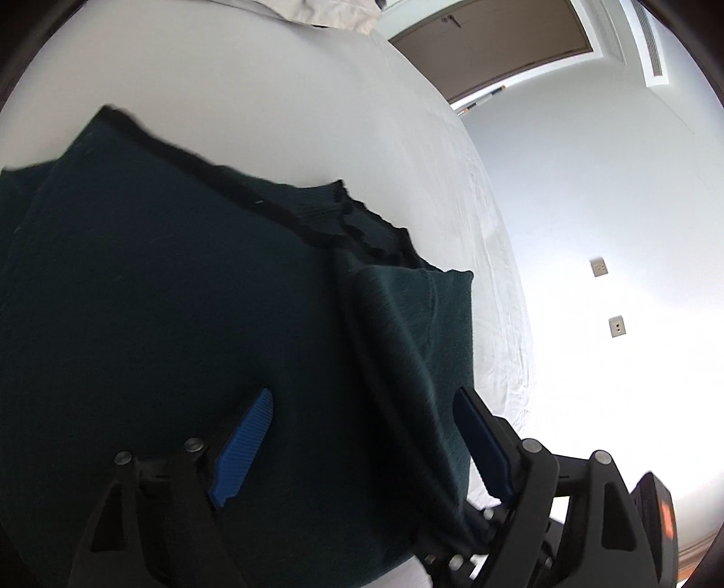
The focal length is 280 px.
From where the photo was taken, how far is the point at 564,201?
1.221m

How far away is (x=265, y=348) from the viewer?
127mm

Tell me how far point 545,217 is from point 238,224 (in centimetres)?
169.3

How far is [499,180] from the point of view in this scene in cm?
152.5

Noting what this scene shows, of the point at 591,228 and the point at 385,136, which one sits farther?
the point at 591,228

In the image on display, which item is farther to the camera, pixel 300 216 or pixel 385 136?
pixel 385 136

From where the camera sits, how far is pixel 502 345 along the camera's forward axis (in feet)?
1.514

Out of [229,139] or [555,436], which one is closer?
[229,139]

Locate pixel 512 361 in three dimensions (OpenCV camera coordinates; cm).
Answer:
(30.0, 10.0, 49.4)

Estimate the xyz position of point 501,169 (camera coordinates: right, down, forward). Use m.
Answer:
(0.930, -0.956, 1.530)

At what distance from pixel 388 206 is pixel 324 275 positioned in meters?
0.156

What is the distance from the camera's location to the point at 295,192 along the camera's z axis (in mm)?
176

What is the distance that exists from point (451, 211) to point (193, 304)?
0.425 metres

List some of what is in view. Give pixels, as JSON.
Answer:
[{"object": "ribbed collar", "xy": [357, 222]}, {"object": "brown door", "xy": [492, 40]}]

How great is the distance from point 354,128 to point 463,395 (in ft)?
0.998

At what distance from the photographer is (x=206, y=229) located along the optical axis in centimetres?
12.1

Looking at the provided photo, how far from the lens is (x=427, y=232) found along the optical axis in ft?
1.094

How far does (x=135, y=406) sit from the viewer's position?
0.082 metres
